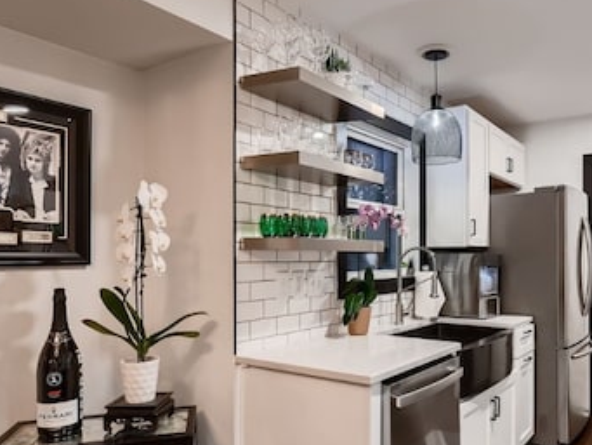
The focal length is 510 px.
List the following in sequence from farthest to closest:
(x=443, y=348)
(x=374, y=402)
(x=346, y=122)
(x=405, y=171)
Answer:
(x=405, y=171) > (x=346, y=122) > (x=443, y=348) > (x=374, y=402)

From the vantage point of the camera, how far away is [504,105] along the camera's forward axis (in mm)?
3730

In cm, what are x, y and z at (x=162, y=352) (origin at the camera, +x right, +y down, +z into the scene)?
(-58, 58, 239)

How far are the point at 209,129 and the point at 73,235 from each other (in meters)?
0.70

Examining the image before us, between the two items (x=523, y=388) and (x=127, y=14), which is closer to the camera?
(x=127, y=14)

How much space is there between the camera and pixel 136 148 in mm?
2523

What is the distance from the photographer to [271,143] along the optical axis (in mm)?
2341

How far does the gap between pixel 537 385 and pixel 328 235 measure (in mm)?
1887

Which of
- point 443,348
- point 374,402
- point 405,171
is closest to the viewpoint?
point 374,402

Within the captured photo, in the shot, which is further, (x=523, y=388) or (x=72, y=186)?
(x=523, y=388)

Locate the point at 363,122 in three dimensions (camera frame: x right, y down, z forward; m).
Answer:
(0.40, -0.57, 2.92)

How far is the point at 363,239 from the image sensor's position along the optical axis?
2640 mm

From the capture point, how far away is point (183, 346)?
2305mm

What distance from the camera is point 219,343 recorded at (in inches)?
85.2

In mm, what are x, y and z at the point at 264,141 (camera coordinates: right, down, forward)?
(-120, -349, 2307)

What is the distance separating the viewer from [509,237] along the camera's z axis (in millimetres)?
3430

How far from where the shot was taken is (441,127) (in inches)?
110

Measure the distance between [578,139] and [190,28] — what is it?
10.9 ft

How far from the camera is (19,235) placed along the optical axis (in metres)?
2.14

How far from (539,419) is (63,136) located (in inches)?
126

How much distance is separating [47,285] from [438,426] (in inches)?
66.2

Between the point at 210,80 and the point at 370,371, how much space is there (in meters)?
1.36

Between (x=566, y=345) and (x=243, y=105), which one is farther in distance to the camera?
(x=566, y=345)
